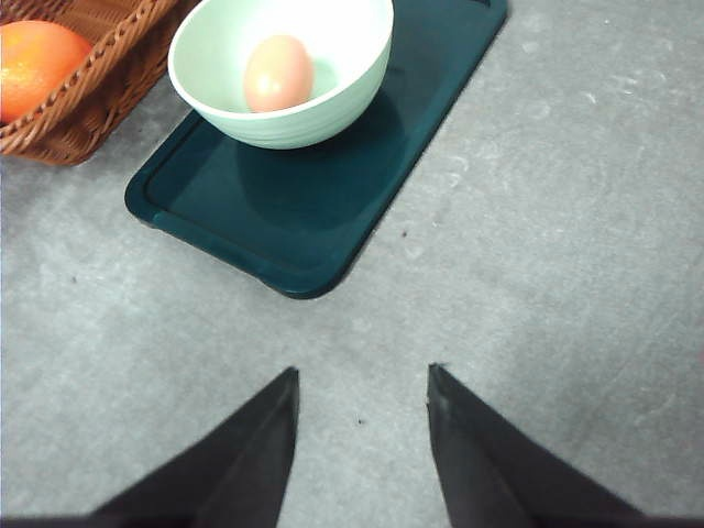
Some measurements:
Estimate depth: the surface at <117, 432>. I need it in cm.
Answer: 25.8 centimetres.
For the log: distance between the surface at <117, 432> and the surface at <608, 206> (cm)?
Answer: 28.6 centimetres.
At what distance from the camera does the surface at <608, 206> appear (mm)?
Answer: 271 millimetres.
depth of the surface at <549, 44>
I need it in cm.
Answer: 33.2 centimetres.
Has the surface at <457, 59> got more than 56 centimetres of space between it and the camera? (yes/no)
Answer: No.
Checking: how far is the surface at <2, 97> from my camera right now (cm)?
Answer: 30.2 centimetres.
